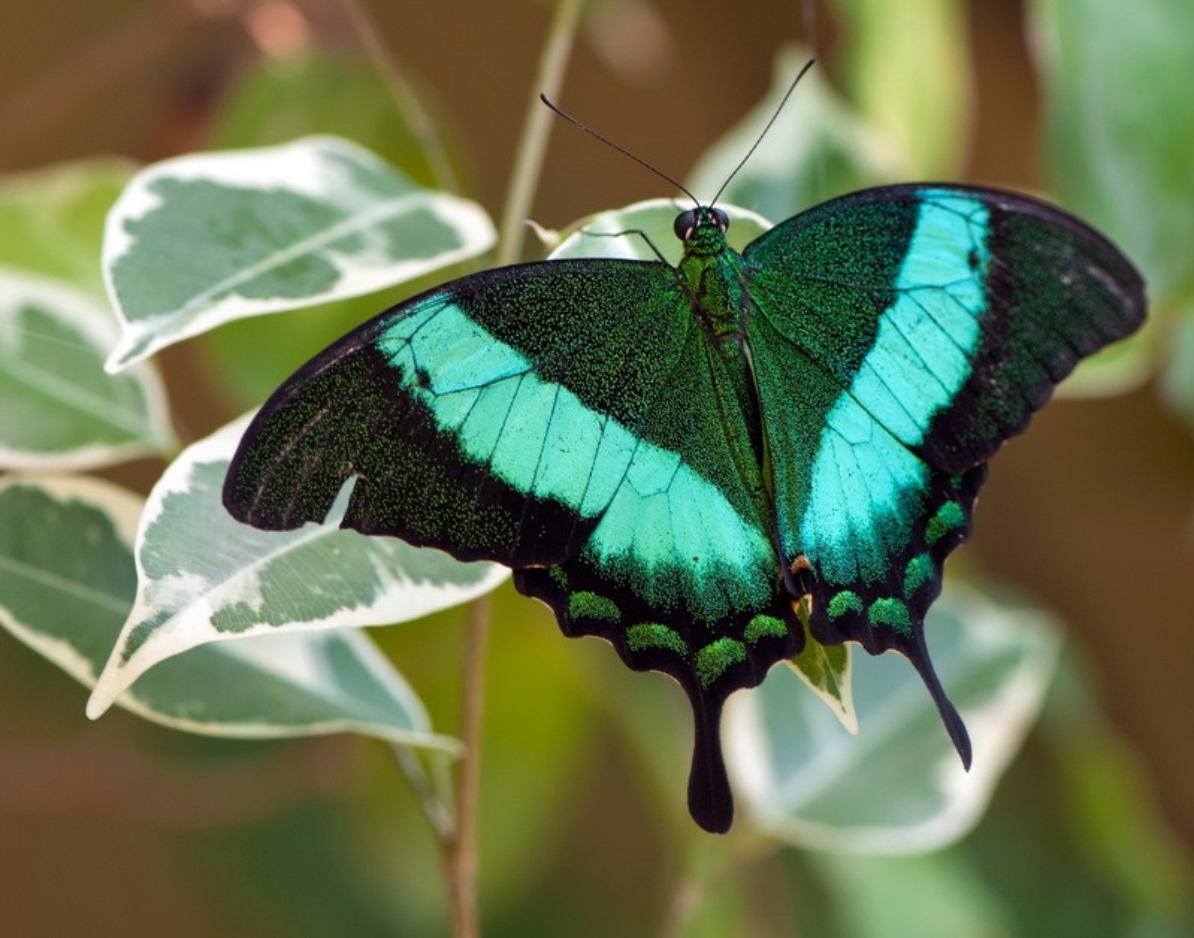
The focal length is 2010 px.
> How far off is the green leaf at (x=262, y=572) from whoever took this picture (meters)? A rough figure will do.
The depth is 0.19 m.
> How wide does the green leaf at (x=262, y=572) measure (meters)? A rough figure will do.
roughly 0.02 m
